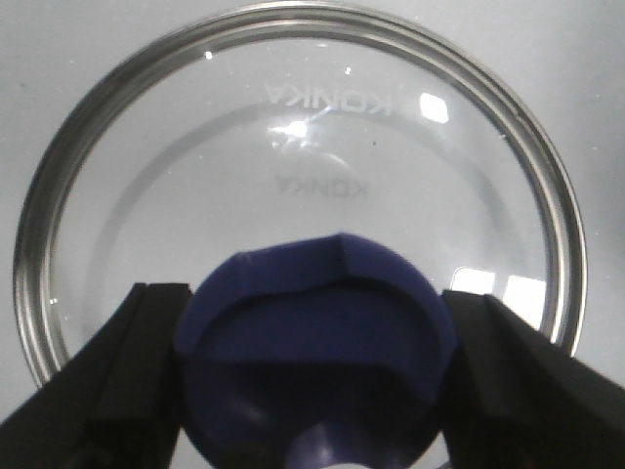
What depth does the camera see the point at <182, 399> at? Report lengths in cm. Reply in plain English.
Its depth is about 8.6cm.

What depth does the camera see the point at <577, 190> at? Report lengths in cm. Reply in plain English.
Its depth is about 18.2cm.

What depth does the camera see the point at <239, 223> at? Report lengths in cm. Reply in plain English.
Its depth is about 18.5cm.

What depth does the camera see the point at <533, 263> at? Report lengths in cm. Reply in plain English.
Its depth is about 18.4cm.

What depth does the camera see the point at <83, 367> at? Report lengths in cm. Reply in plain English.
Its depth is about 7.9cm.

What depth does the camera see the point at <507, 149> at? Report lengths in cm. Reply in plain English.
Its depth is about 17.9cm.

